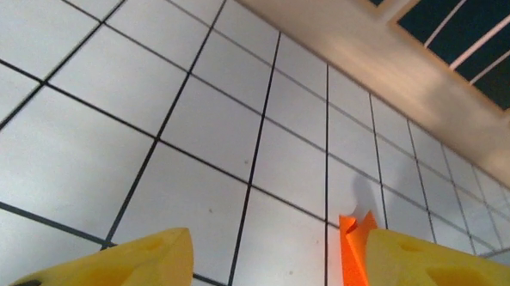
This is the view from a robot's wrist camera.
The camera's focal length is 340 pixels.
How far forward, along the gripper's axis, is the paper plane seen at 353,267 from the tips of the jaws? Approx. 6.9 inches.
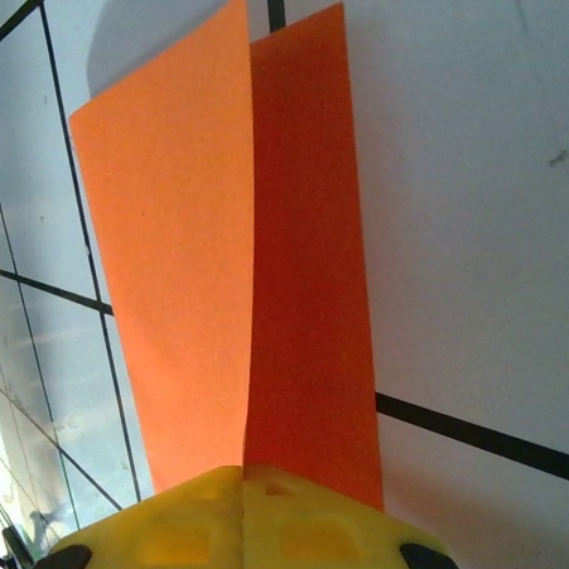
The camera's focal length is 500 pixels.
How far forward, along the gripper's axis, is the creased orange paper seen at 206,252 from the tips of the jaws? Approx. 1.7 inches.
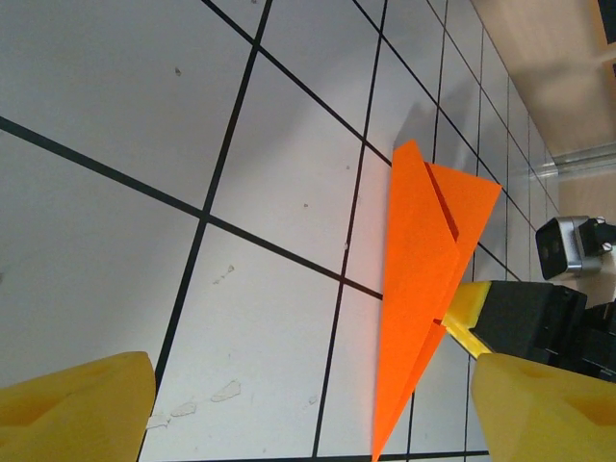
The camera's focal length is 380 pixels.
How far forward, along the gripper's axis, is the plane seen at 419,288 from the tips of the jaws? Approx. 5.3 inches.
